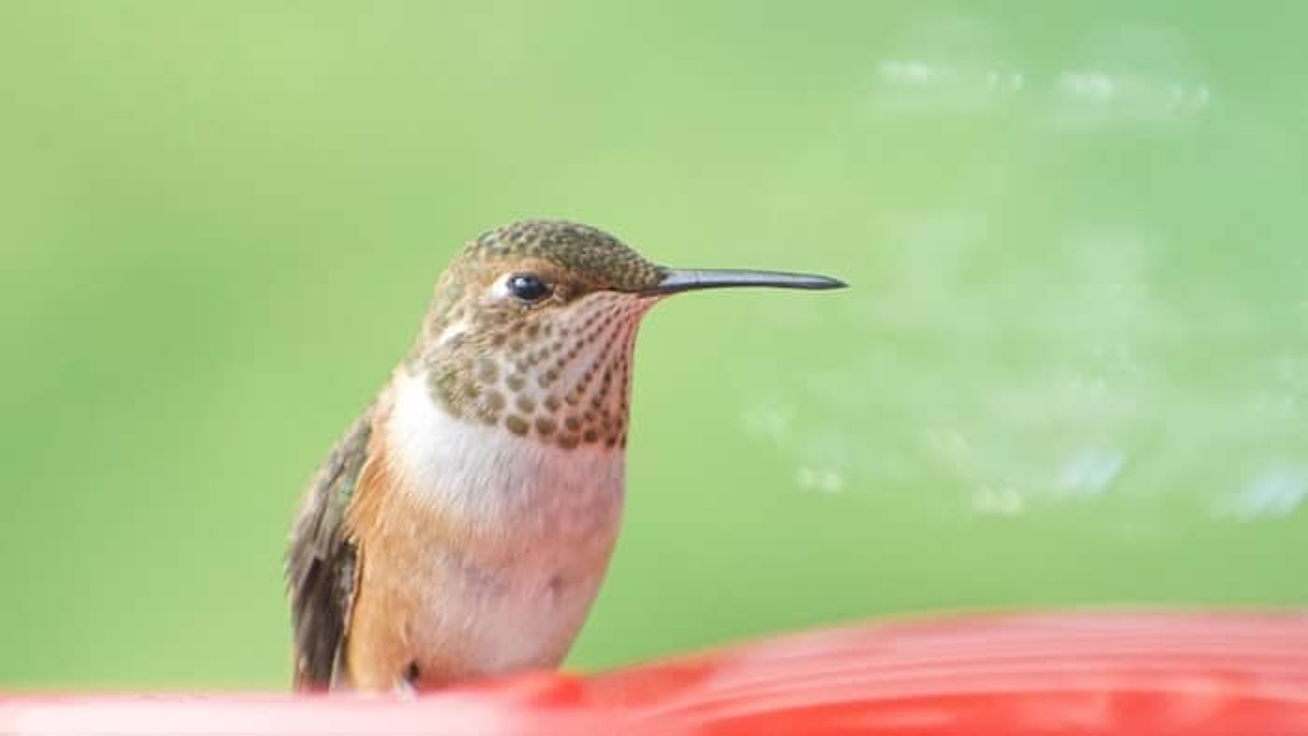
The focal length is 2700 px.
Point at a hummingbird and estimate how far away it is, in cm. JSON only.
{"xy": [484, 467], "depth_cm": 23.9}
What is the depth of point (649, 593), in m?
0.32
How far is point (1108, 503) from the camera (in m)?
0.32
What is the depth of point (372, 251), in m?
0.31
